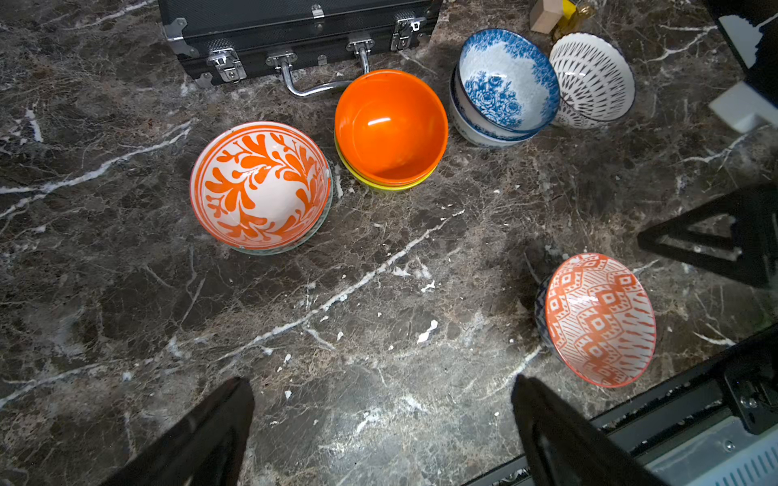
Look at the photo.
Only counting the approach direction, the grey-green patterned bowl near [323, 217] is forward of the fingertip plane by 160 millimeters.
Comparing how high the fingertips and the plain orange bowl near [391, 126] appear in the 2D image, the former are lower.
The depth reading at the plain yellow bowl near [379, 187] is 263 millimeters.
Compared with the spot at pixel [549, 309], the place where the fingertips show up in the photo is lower.
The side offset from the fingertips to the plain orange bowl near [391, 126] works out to 11 millimeters right.
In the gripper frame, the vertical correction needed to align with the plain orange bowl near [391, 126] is 53 millimeters up.
